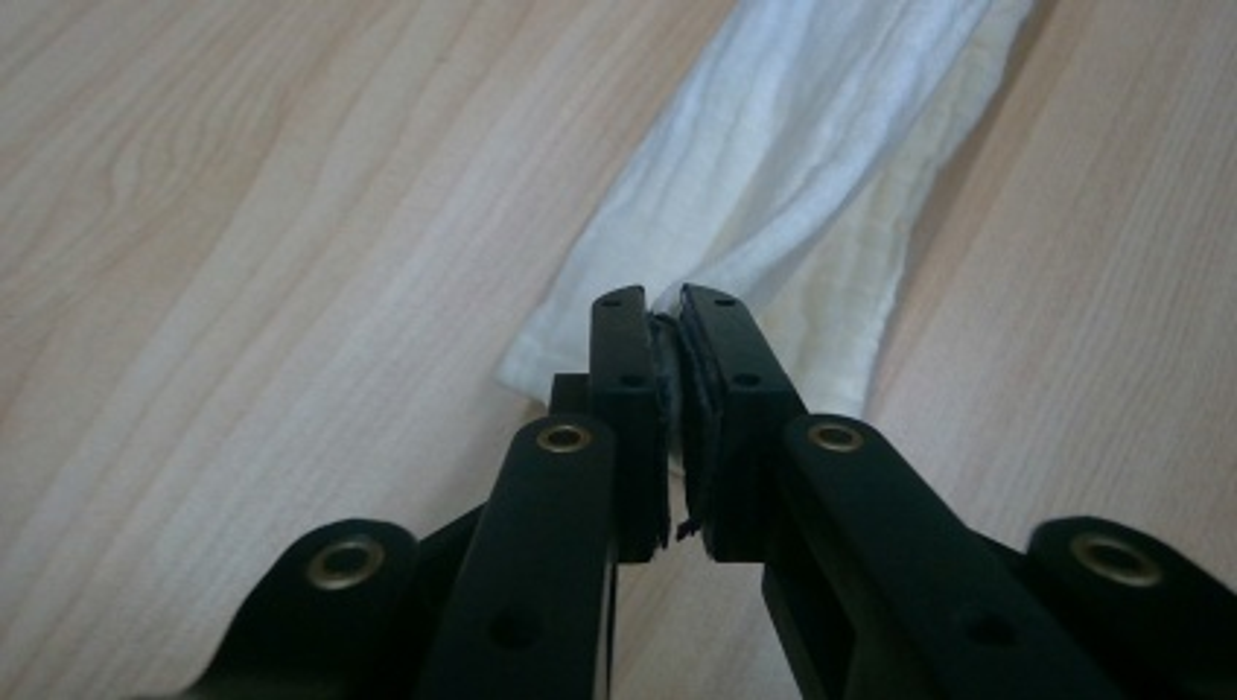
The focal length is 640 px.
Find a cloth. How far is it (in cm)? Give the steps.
Location: (762, 205)
Edges: (645, 141), (903, 249)
Apparent span = √((903 − 645)² + (249 − 141)²) = 280 px
Physical span ≈ 7.3 cm
Distance from the camera = focal length × physical span / apparent span = 640 × 7.3 / 280 = 16.7 cm
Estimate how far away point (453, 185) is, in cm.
16.8
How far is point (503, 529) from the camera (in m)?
0.062
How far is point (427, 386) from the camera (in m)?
0.149
